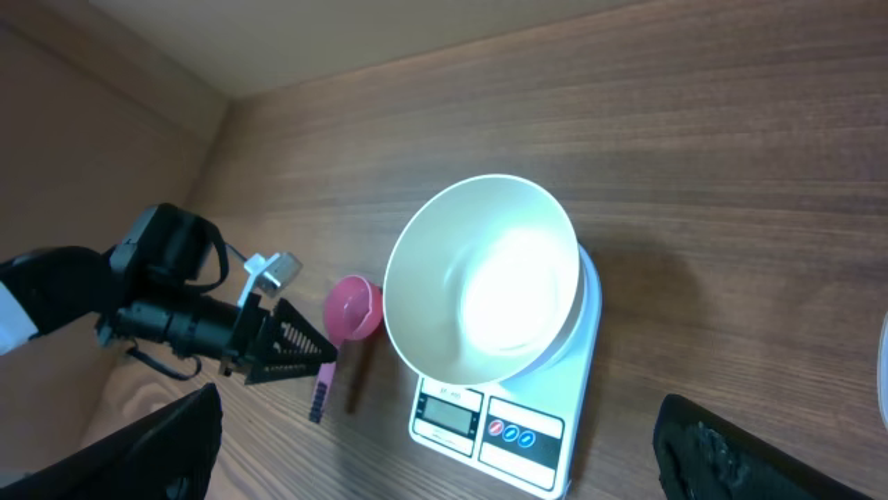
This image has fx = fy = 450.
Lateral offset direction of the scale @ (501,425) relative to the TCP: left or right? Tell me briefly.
The answer is right.
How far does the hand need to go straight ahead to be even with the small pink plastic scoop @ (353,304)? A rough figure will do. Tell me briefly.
Approx. 369mm.
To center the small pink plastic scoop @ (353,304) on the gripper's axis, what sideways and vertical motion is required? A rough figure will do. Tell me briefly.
It's 101mm left and 200mm down in the gripper's frame.
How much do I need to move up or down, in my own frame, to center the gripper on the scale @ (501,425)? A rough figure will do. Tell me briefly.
Jog 216mm down.
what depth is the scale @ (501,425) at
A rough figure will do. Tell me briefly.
Depth: 373mm.
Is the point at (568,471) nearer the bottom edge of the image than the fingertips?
Yes.
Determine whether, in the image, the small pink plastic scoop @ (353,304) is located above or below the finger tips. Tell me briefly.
In the image, the small pink plastic scoop @ (353,304) is above the finger tips.
